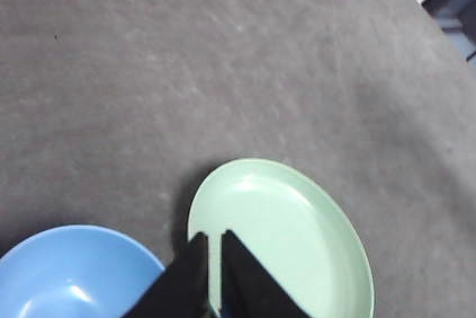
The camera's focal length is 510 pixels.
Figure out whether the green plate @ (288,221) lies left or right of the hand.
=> Right, that's it.
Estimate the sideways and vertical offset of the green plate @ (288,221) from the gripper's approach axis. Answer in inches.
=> Move the gripper 2.9 inches to the right and 8.2 inches down.
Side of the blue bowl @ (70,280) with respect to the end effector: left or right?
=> Easy: left.
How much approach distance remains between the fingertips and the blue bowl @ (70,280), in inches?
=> Around 8.0 inches to go.
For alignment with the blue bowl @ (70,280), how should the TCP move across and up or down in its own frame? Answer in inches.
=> Aligning the claw with the blue bowl @ (70,280) in gripper coordinates takes 4.2 inches to the left and 6.5 inches down.
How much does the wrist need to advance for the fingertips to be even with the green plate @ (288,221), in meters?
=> The green plate @ (288,221): 0.352 meters.
